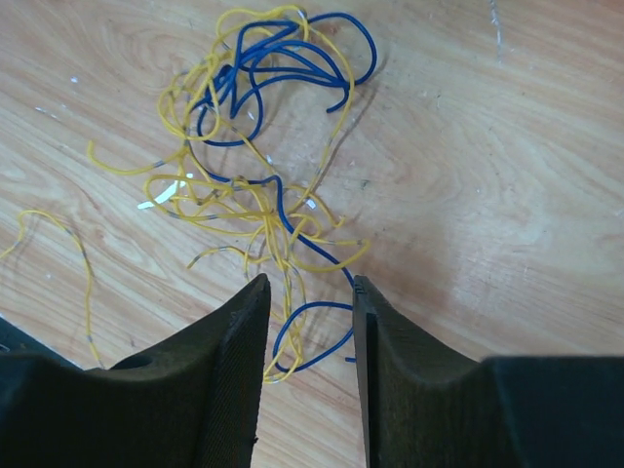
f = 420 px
What depth would a depth sensor at the camera report for pixel (440, 436)? Roughly is fine.
Answer:
around 2 inches
Compute the depth of pixel (19, 59) in camera coordinates. Roughly is fine.
Answer:
around 9 inches
Depth of pixel (142, 71) from the viewer? Roughly is fine.
Answer:
around 8 inches
How much distance separates the camera from pixel (97, 73)? Roughly is fine.
Answer:
around 8 inches
For pixel (559, 294) and pixel (238, 347), whose distance to the camera is larger?
Answer:
pixel (559, 294)
Pixel (238, 347) is how far from pixel (19, 59)? Roughly is fine.
Answer:
around 8 inches
Tell me the distance between pixel (142, 71) and pixel (97, 73). Roughly is fine.
Answer:
around 1 inch
